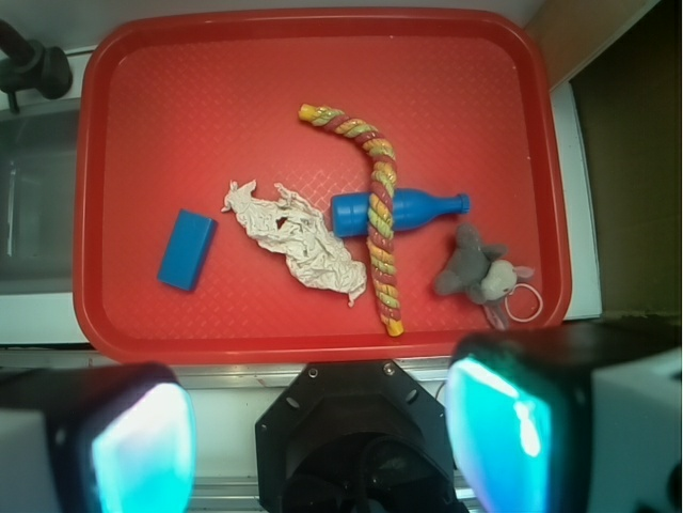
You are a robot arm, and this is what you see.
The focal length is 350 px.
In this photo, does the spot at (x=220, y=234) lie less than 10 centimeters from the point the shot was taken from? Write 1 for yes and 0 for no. 0
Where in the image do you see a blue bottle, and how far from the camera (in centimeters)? (x=411, y=210), 26.7 centimeters
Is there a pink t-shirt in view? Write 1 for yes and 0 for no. 0
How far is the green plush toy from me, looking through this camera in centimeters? no green plush toy visible
